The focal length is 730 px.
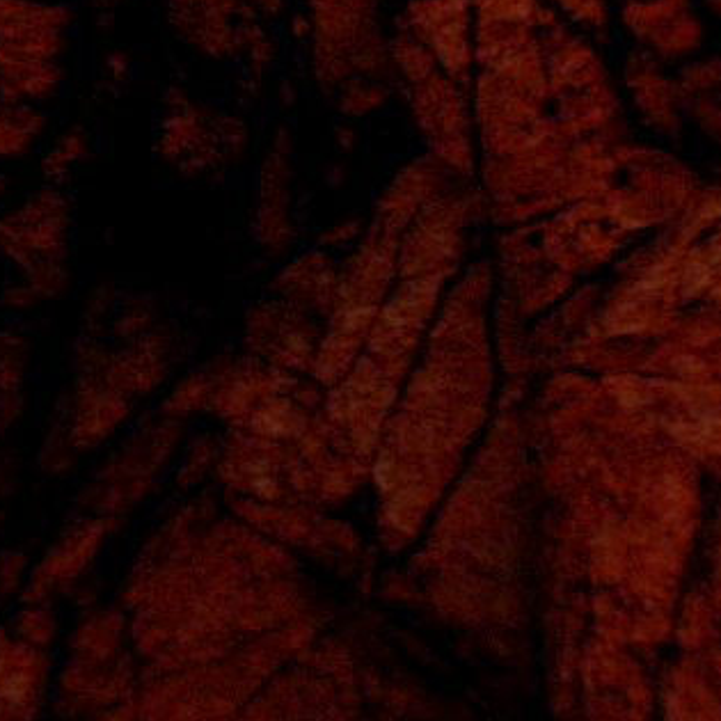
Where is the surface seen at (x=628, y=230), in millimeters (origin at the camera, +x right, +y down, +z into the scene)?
(1915, -941, 5295)

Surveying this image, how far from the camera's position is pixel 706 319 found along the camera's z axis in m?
4.46

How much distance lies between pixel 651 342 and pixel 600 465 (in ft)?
2.76

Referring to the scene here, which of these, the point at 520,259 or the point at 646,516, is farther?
the point at 520,259

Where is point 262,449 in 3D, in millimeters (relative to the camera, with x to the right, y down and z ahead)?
(-699, 626, 5182)

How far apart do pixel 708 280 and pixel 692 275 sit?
13 cm

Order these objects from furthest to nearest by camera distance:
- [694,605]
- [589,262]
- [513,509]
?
[589,262] > [513,509] > [694,605]

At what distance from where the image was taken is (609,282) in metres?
5.27

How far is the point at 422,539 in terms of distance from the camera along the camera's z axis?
16.2 ft

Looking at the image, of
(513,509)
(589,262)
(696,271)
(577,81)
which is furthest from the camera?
(577,81)

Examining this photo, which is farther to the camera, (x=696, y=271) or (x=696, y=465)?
(x=696, y=271)

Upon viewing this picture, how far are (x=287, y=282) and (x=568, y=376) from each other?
2304mm

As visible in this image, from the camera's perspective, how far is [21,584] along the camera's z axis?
4.50m

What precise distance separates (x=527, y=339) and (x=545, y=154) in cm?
161

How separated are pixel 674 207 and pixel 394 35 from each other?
3.24 meters

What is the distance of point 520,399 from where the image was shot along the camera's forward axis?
5.43 metres

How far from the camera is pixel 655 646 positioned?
13.1ft

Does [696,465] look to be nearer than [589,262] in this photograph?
Yes

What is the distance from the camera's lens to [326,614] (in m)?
4.63

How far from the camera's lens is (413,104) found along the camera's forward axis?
22.0 feet

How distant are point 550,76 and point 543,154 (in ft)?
2.01

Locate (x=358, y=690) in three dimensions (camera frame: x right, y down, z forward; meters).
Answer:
(-0.02, 1.93, 4.37)

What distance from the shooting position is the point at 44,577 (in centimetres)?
454
